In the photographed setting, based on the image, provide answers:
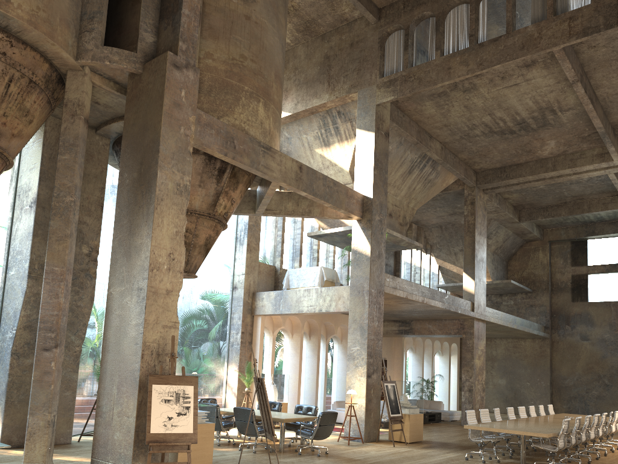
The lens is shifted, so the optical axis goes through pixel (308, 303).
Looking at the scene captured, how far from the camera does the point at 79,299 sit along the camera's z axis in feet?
34.8

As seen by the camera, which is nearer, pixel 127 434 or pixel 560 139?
pixel 127 434

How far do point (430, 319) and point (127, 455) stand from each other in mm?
14678

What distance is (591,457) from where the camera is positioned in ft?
40.8

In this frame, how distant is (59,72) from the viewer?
8.69 m

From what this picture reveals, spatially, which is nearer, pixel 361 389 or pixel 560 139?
pixel 361 389

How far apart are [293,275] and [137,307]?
9048 mm

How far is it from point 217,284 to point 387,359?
4043 cm

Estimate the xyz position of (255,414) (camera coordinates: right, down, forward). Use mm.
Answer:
(-1159, 2392, 11509)

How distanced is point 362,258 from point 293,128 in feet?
18.2

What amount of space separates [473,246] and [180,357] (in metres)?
40.6

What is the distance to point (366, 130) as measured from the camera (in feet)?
46.6

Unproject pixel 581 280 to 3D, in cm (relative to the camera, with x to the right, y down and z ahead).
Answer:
(1329, -113, 2587)

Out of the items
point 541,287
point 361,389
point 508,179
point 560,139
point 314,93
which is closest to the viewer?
point 361,389

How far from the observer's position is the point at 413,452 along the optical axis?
38.7 ft

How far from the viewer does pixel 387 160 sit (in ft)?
47.4

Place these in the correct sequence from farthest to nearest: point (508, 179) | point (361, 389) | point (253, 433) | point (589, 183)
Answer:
point (589, 183) → point (508, 179) → point (361, 389) → point (253, 433)

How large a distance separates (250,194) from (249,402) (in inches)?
237

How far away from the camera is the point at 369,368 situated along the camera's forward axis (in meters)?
13.3

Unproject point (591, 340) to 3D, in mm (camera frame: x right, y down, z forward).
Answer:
(13441, 1744, 25266)

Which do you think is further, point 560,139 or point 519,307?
point 519,307

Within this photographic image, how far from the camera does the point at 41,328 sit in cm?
809

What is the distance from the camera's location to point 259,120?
36.4 ft
